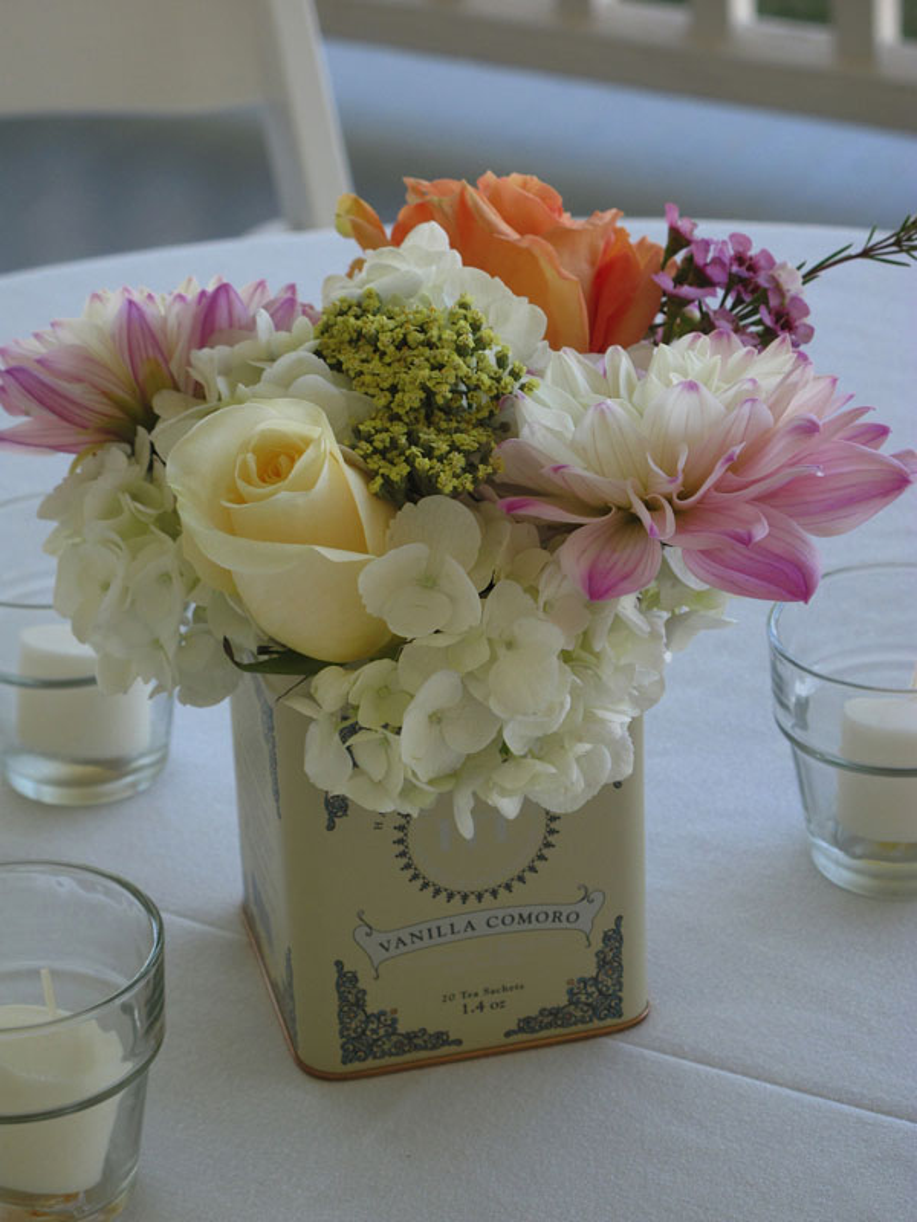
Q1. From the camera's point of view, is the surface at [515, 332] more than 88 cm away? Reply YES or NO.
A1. NO.

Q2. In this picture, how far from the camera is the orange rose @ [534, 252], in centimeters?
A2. About 55.0 cm.

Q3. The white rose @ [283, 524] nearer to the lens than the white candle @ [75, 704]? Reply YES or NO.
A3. YES.

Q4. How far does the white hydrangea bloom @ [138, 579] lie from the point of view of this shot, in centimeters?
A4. About 54.0 cm.

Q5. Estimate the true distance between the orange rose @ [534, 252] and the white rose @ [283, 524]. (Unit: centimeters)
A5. About 9.7 cm.

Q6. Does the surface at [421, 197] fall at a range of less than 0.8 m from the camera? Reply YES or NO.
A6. YES.

